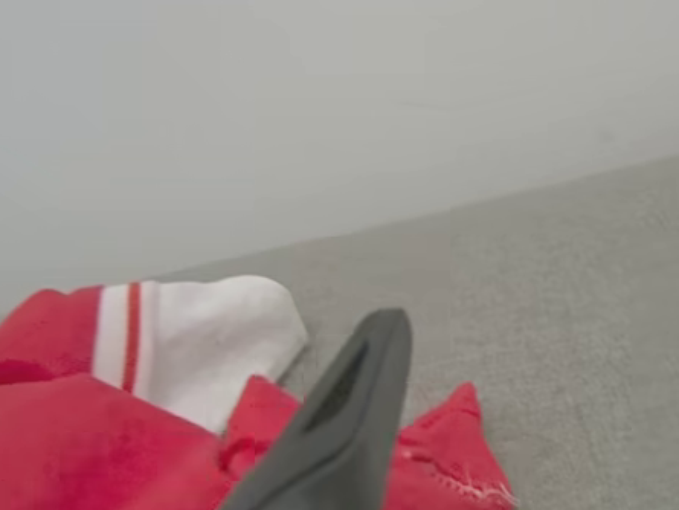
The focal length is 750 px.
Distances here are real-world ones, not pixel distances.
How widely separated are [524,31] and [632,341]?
303 millimetres

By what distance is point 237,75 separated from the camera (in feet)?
1.720

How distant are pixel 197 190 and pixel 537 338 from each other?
0.343 metres

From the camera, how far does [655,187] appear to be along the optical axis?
1.143 feet

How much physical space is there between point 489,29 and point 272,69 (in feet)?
0.481

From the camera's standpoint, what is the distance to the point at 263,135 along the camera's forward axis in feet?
1.781

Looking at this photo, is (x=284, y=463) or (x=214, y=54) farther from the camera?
(x=214, y=54)

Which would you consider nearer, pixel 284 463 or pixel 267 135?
pixel 284 463

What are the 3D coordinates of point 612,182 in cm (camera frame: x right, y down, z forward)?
(13.7, -3.6, 36.5)

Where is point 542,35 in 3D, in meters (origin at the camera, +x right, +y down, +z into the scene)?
(0.136, -0.151, 0.496)

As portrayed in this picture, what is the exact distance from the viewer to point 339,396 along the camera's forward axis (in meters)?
0.096

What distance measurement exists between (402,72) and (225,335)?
0.285 meters

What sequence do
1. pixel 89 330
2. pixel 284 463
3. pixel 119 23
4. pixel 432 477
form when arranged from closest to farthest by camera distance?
pixel 284 463, pixel 432 477, pixel 89 330, pixel 119 23

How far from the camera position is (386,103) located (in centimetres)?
52.6

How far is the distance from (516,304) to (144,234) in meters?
0.350

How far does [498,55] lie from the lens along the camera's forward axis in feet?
1.656

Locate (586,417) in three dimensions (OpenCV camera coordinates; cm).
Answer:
(7.8, 5.3, 23.5)

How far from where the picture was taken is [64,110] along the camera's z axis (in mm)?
544

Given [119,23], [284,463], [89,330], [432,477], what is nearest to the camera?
[284,463]

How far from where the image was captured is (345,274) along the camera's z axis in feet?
1.206

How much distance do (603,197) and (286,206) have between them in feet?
0.883

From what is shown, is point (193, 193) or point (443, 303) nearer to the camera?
point (443, 303)

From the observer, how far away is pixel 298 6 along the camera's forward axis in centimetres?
50.1
